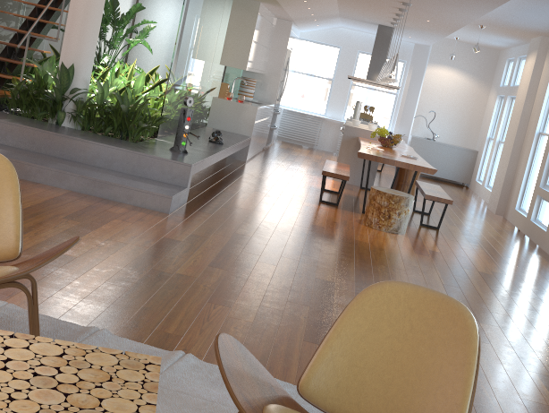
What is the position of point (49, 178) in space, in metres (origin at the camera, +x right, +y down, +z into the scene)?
(-1.91, -0.24, 6.73)

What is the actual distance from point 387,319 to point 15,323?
177cm

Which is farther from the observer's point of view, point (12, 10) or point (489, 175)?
point (489, 175)

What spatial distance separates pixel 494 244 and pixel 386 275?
3241mm

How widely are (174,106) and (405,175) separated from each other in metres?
3.79

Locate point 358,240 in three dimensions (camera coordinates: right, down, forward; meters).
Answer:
(0.79, 0.32, 7.40)

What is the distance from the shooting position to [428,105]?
51.2ft

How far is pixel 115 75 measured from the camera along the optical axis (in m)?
8.83

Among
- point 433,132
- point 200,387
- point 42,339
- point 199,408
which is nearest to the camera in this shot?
point 42,339

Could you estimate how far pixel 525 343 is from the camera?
16.9ft

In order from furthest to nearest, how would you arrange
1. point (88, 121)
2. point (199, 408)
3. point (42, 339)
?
1. point (88, 121)
2. point (199, 408)
3. point (42, 339)

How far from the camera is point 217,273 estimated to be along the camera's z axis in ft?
16.9

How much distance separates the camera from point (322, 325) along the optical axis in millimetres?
4558

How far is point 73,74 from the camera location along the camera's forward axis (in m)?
7.79

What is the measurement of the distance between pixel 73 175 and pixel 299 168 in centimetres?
586

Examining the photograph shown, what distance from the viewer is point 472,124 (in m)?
15.6

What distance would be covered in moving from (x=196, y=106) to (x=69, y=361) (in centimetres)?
856

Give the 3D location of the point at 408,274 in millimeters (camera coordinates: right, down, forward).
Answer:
(1078, 547, 6410)

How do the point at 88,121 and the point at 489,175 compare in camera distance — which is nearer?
the point at 88,121

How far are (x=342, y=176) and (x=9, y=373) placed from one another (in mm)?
7280

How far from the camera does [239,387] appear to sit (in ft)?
7.54

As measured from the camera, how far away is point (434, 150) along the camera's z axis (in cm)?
1531

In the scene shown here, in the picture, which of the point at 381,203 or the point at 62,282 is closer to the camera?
the point at 62,282
